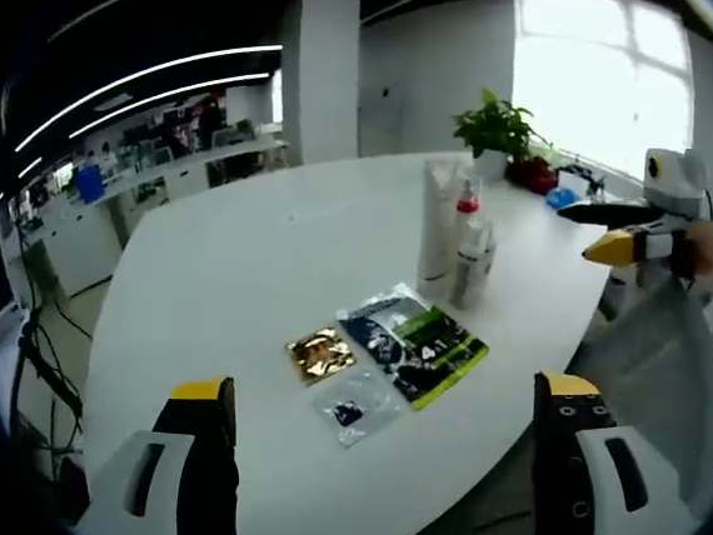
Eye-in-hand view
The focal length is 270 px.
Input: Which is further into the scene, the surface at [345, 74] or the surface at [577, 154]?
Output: the surface at [345, 74]
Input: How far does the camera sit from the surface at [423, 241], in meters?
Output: approximately 0.32 m
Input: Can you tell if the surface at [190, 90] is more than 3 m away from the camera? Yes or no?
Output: yes
